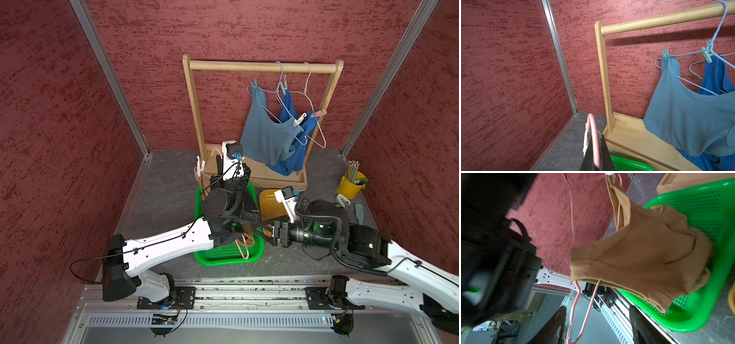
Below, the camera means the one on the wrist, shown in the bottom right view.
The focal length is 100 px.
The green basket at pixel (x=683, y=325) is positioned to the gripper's right.
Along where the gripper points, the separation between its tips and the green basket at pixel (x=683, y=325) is 6.3 centimeters.
